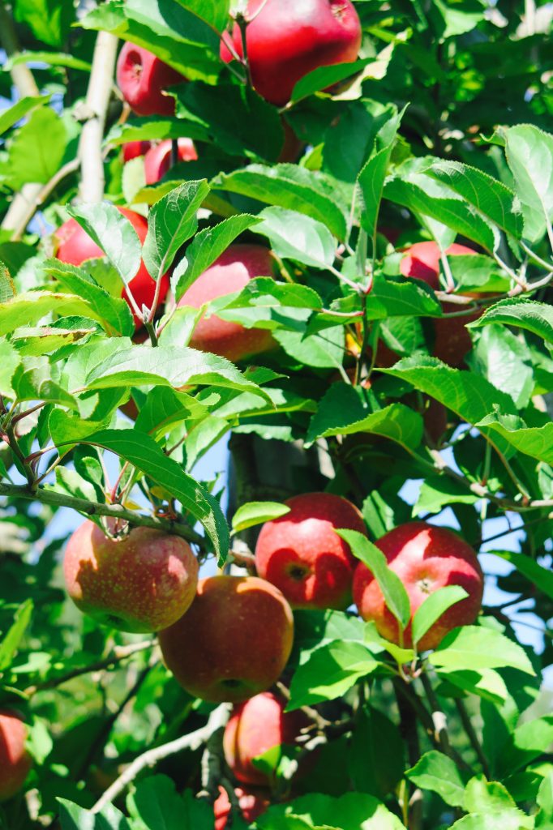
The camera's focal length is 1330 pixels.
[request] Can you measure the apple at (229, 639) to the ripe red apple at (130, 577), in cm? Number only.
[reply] 9.5
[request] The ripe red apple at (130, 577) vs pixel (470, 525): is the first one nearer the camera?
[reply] yes
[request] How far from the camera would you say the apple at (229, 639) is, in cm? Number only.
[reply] 79.5
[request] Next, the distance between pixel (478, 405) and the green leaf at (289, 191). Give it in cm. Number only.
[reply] 16.5
